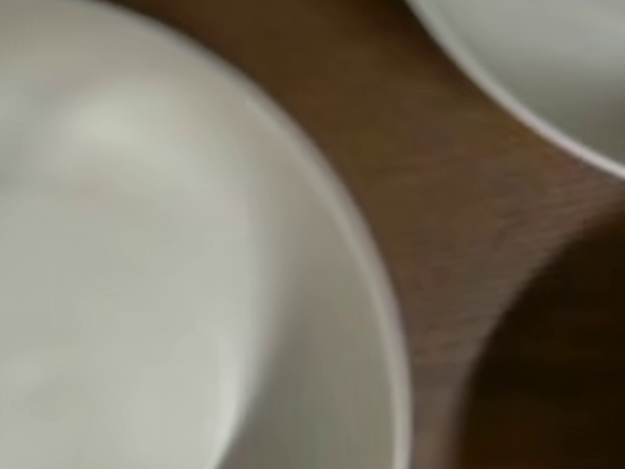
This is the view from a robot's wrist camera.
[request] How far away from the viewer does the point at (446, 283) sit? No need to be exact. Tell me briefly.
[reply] Its depth is about 0.24 m.
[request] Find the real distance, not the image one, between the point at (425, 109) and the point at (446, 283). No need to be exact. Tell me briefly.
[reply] It's about 0.05 m.
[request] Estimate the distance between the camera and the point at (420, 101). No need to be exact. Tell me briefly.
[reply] Roughly 0.24 m.
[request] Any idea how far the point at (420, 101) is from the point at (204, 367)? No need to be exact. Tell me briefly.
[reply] Approximately 0.09 m.
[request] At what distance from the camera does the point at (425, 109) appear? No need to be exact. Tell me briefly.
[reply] Its depth is about 0.24 m.
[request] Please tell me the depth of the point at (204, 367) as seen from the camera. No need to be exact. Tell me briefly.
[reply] Approximately 0.24 m.
